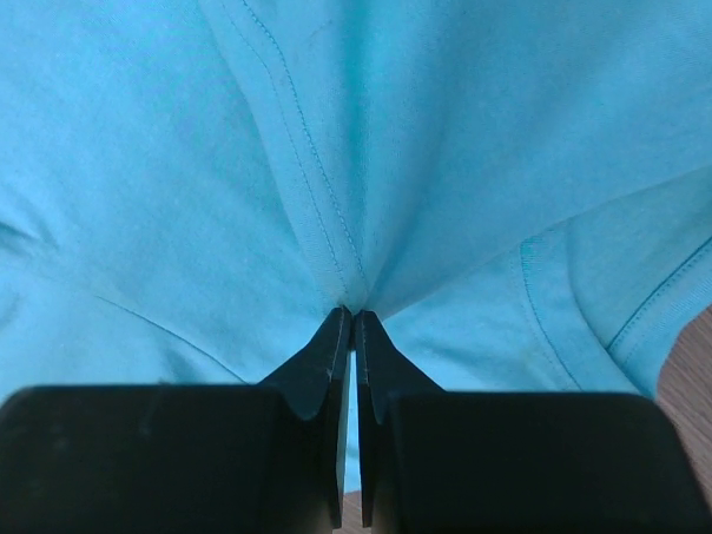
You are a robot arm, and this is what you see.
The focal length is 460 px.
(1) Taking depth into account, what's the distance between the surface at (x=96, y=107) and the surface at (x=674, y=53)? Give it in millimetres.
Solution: Somewhere around 186 millimetres.
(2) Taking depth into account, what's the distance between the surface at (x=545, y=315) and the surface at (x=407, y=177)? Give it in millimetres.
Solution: Somewhere around 78 millimetres.
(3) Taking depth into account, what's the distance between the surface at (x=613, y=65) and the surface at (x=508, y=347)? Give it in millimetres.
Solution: Somewhere around 106 millimetres.
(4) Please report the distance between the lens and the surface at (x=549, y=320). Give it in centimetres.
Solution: Its depth is about 17.9 centimetres.
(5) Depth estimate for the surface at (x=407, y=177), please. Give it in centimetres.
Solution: 15.8 centimetres from the camera.
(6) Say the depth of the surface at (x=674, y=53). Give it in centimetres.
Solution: Approximately 13.7 centimetres.
